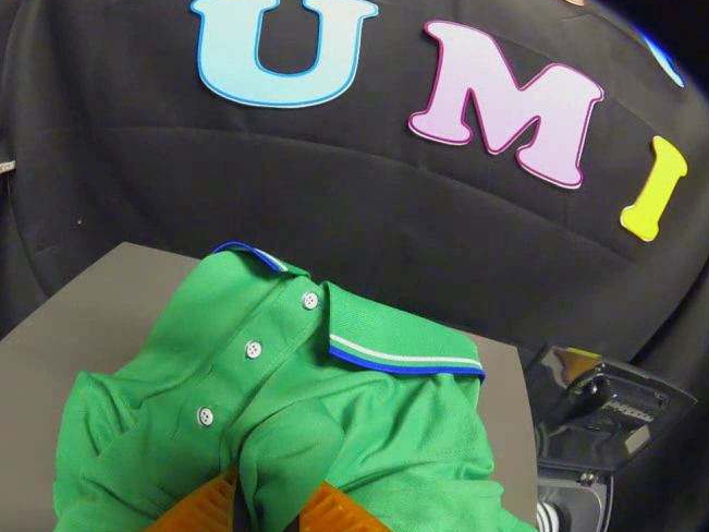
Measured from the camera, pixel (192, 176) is 27.2 inches away.
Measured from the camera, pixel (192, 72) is 21.7 inches away.
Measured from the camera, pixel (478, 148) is 25.7 inches away.
